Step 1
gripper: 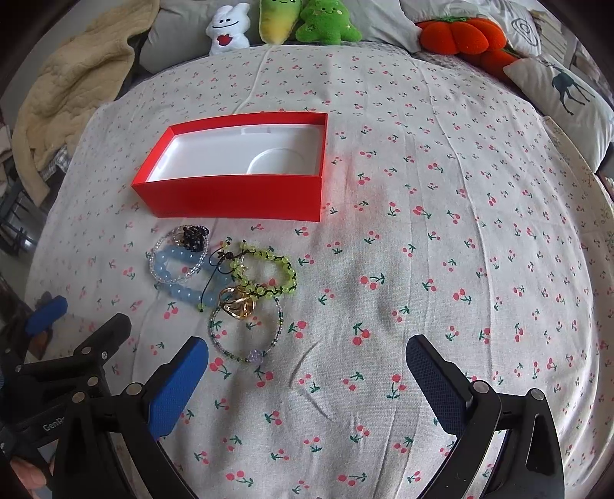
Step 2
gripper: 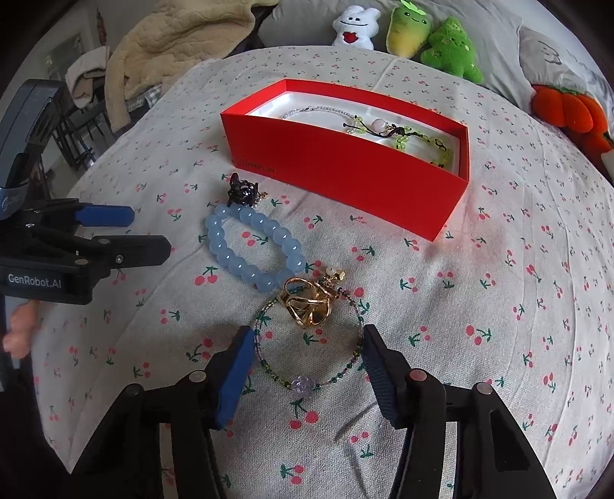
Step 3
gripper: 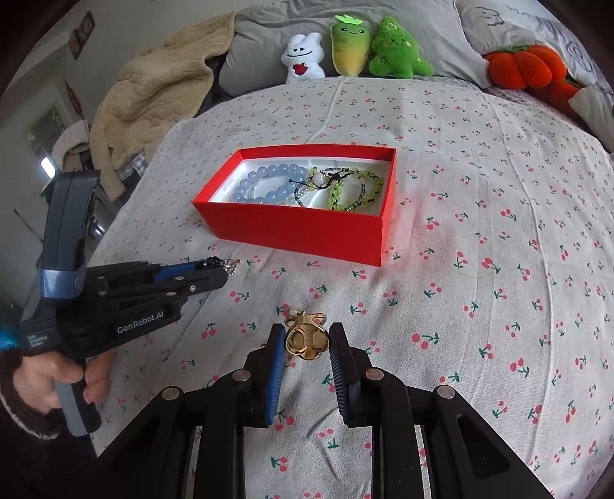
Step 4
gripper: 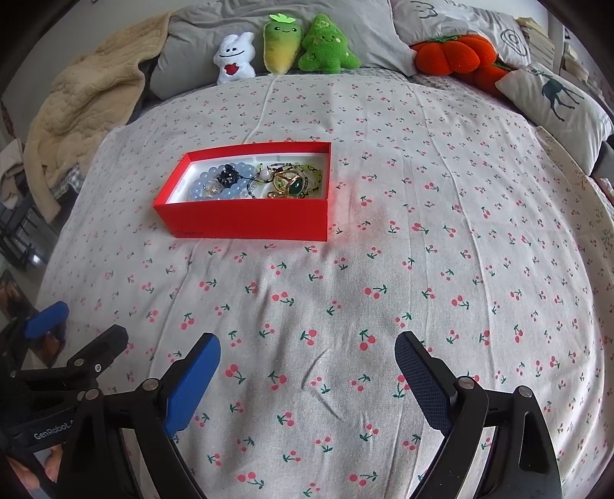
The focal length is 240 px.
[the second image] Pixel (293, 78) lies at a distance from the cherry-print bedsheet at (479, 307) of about 42.3 centimeters.
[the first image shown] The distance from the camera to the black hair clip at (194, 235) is 19.6 centimeters.
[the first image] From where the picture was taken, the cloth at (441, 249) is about 18.0 centimeters away.
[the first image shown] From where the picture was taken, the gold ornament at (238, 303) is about 17.7 centimeters away.
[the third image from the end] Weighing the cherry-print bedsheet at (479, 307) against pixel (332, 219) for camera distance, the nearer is the cherry-print bedsheet at (479, 307).
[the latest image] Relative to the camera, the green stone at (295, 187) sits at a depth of 20.5 centimeters.
